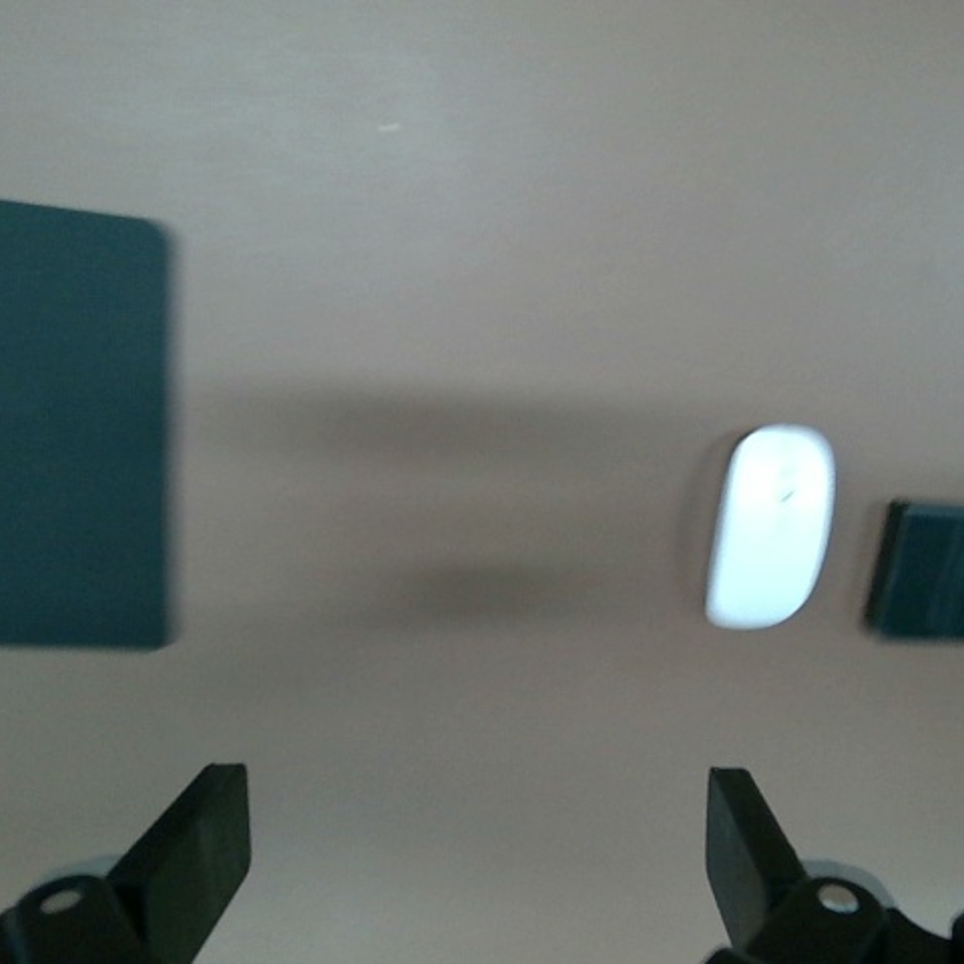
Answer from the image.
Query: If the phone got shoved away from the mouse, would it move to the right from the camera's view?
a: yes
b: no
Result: a: yes
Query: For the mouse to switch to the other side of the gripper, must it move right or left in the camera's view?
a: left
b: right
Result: a: left
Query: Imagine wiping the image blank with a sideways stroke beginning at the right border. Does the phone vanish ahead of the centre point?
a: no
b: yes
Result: b: yes
